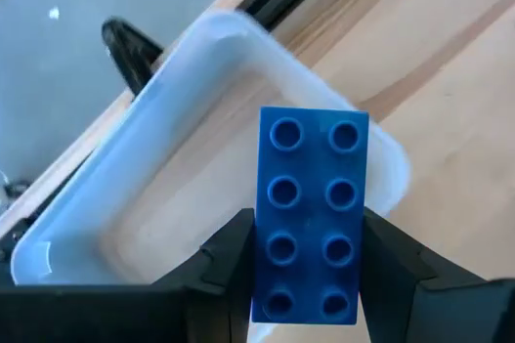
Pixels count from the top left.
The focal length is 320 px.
Could a parallel gripper set to 3 in close around the blue block @ (313, 139)? Answer: Yes.
